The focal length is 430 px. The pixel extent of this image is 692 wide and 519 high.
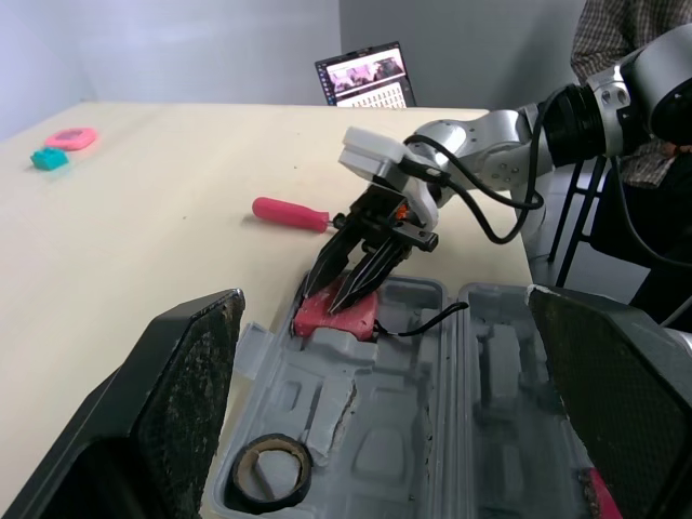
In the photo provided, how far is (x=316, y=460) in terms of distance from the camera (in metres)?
0.234

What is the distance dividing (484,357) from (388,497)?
10.9 centimetres

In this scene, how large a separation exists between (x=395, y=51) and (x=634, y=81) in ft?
2.865

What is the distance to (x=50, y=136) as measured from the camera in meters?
0.671

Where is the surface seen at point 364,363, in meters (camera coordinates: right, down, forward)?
(0.011, 0.069, 0.284)

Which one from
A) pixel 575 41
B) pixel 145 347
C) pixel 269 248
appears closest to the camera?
pixel 145 347

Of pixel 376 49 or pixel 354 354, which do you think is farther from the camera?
pixel 376 49

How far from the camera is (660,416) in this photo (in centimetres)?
6.1

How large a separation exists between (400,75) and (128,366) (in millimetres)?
1123

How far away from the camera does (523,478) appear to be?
0.218m

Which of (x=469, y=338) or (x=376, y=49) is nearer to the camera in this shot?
(x=469, y=338)

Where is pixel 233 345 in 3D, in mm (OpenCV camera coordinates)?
(-25, 19, 93)

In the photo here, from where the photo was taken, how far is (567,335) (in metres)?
0.086

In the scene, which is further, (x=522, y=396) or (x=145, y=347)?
(x=522, y=396)

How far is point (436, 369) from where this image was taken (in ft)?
0.885

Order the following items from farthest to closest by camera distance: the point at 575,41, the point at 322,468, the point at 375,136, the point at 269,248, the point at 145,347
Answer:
the point at 575,41 > the point at 269,248 > the point at 375,136 > the point at 322,468 > the point at 145,347

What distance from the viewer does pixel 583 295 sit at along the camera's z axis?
86mm

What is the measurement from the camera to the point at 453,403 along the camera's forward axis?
24.5cm

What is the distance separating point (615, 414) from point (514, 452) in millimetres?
182

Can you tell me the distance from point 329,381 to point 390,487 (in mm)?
75

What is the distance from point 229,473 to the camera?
0.762 feet

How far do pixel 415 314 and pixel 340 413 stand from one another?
3.91 inches

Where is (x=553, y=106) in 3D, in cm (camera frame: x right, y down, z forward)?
(14.9, -11.2, 30.8)
